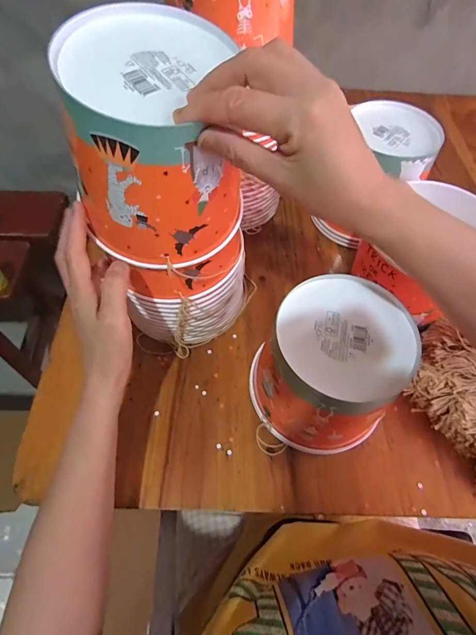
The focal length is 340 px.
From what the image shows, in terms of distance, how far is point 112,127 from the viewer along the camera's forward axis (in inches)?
8.35

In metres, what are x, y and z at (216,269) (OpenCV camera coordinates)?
(-0.023, -0.050, 0.361)

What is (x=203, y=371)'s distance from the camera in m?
0.44

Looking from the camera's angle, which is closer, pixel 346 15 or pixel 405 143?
pixel 405 143

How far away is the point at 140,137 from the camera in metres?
0.21

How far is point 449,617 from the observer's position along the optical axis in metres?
0.20

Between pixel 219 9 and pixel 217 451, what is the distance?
45.7 centimetres

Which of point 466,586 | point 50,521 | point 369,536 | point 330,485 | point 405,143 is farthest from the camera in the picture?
point 405,143

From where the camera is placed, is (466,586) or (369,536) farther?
(369,536)

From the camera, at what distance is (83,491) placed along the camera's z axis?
0.910 feet

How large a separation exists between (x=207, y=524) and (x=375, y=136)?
59.0 cm

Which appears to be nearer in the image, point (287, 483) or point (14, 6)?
point (287, 483)

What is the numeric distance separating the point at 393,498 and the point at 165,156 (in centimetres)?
40.2

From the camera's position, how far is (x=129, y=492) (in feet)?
1.24

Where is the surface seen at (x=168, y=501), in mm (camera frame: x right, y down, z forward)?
(-76, 198, 370)

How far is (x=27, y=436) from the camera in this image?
394 millimetres

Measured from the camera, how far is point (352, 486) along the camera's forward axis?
0.38m

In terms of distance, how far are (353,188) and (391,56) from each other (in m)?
0.76

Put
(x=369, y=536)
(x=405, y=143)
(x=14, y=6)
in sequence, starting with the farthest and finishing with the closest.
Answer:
(x=14, y=6)
(x=405, y=143)
(x=369, y=536)

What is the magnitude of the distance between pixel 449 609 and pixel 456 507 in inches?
7.89

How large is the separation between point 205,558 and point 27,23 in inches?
39.82

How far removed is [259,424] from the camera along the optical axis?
0.41 meters

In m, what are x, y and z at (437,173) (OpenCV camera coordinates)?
(0.376, -0.272, 0.648)
